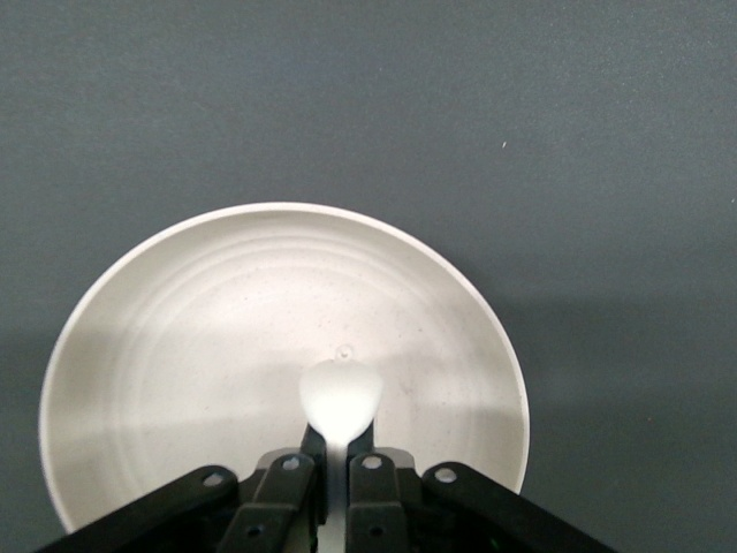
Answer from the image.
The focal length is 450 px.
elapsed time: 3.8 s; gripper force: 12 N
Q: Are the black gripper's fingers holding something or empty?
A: Holding something
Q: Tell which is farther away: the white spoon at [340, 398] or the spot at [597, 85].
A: The spot at [597, 85]
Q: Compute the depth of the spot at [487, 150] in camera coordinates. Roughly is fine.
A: Roughly 7 inches
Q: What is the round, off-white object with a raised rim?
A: A plate or shallow bowl
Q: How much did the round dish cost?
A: The photo doesn't show the price of the dish, so I can't tell.
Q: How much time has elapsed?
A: 3.8 s
